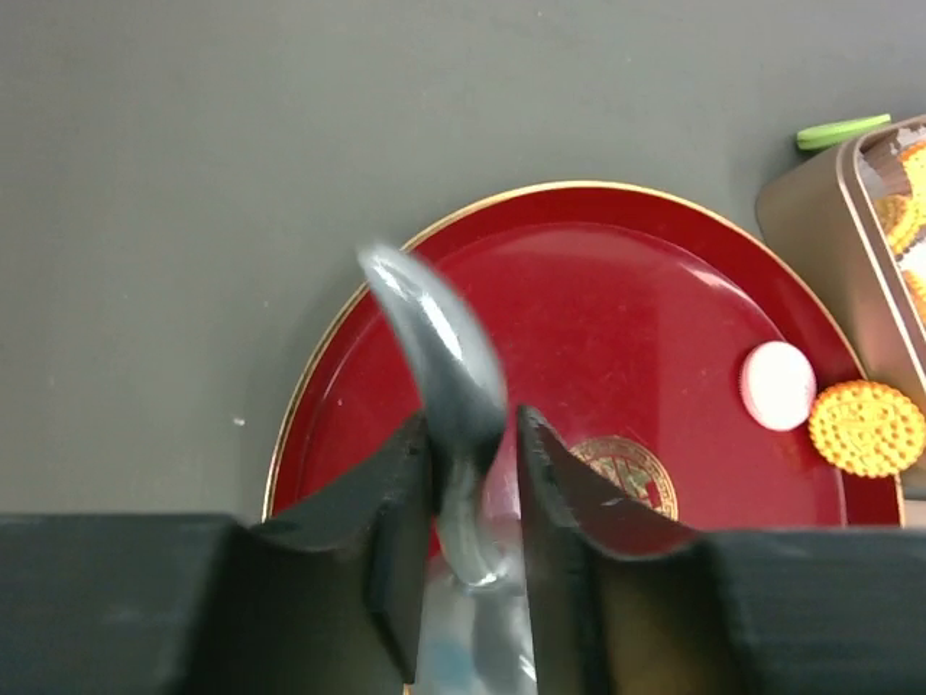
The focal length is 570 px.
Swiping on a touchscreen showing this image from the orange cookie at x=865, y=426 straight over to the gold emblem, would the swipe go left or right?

left

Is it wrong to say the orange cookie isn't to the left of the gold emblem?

no

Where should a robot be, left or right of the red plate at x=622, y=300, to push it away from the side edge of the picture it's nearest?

right

